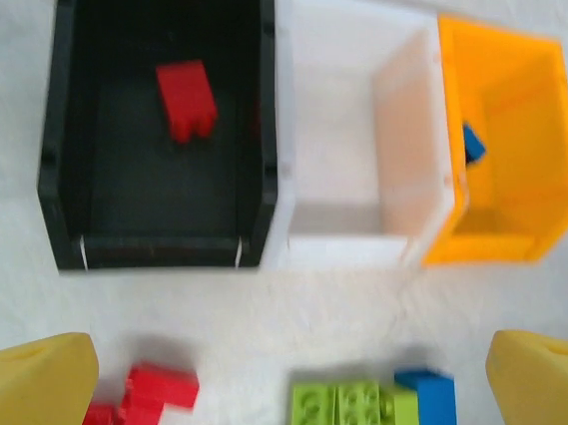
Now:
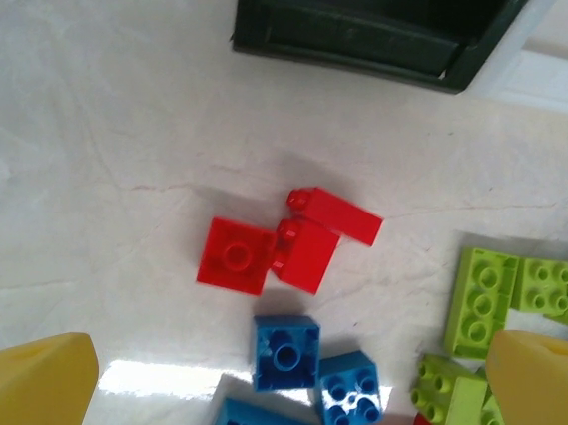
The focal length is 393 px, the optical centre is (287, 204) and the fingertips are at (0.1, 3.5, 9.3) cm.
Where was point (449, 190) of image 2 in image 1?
[274, 335]
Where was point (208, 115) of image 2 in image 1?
[56, 314]
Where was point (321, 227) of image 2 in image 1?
[146, 401]
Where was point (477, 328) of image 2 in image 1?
out of view
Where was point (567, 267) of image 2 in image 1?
[375, 386]
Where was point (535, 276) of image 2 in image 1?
[347, 400]
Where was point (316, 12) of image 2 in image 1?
[120, 245]
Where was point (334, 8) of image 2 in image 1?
[135, 239]
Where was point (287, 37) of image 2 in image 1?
[102, 261]
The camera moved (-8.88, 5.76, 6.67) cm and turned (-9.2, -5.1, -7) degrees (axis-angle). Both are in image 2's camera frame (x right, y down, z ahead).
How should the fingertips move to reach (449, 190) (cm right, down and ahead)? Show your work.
Match in image 1: (274, 335)
Lens distortion: small
Without the rotation = (274, 335) rotated by (9.2, 5.1, 7) degrees = (297, 268)
Disparity in x = 297 - 449 = -152 px
Pixels from centre = 297 - 287 = 10 px
Depth = (focal length × move right - pixels from centre × move ahead) / disparity = (393 × (-8.88) - 10 × 6.67) / (-152) = (-3489.84 - 66.7) / (-152) = -3556.54 / (-152) = 23.4 cm
Right of the camera = (x - centre x) × depth / focal length = (449 - 287) × 23.4 / 393 = 9.6 cm
Down from the camera = (y - centre y) × depth / focal length = (190 - 204) × 23.4 / 393 = -0.8 cm
From the fingertips = (right, down, depth) - fingertips = (9.6, -0.8, 23.4) - (0.1, 3.5, 9.3) = (9.5, -4.3, 14.1) cm
Between the fingers? no
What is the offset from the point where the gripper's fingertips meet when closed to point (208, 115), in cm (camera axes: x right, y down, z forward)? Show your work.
Match in image 1: (56, 314)
Lens distortion: small
Without the rotation = (56, 314) rotated by (9.2, 5.1, 7) degrees = (99, 220)
Disparity in x = 99 - 208 = -109 px
Pixels from centre = 99 - 287 = -188 px
Depth = (focal length × move right - pixels from centre × move ahead) / disparity = (393 × (-8.88) - (-188) × 6.67) / (-109) = (-3489.84 - (-1253.96)) / (-109) = -2235.88 / (-109) = 20.5 cm
Right of the camera = (x - centre x) × depth / focal length = (208 - 287) × 20.5 / 393 = -4.1 cm
Down from the camera = (y - centre y) × depth / focal length = (115 - 204) × 20.5 / 393 = -4.6 cm
From the fingertips = (right, down, depth) - fingertips = (-4.1, -4.6, 20.5) - (0.1, 3.5, 9.3) = (-4.2, -8.1, 11.2) cm
Between the fingers? no
